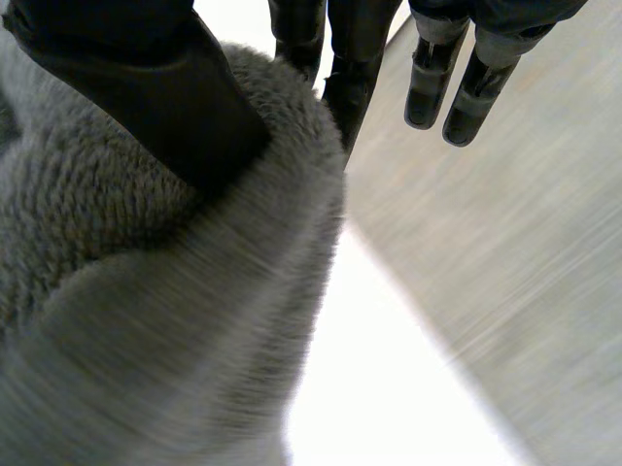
the spot at (381,378) z distance from camera (m)	0.53
sensor-to-spot at (370,255) distance (m)	0.75
distance the spot at (523,160) to the spot at (370,255) (m)	0.31
the spot at (523,160) vs the spot at (598,341) nearer	spot at (598,341)
viewer distance to the spot at (524,352) (m)	0.54
the spot at (511,190) range from camera (m)	0.60
